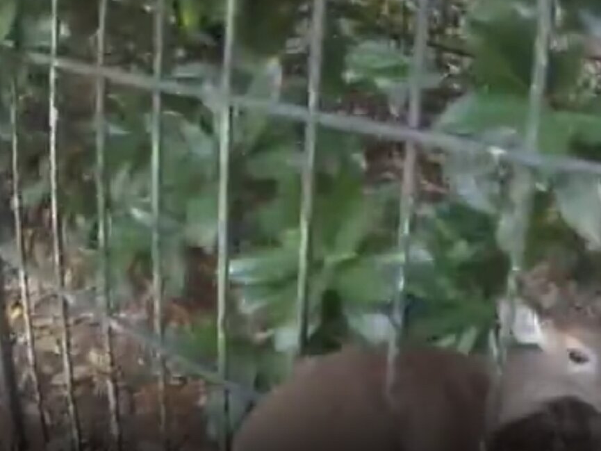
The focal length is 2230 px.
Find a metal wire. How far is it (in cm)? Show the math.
Pixel: (158, 347)
Opposite edges: (51, 292), (258, 400)
Apparent size = sqrt((258 - 51)^2 + (400 - 292)^2) = 233 px
Actual size: about 28.0 cm
Depth = focal length * actual size / apparent size = 2230 * 28.0 / 233 = 268.0 cm
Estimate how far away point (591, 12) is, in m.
2.262
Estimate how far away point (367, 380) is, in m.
2.428
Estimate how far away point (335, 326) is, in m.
2.528
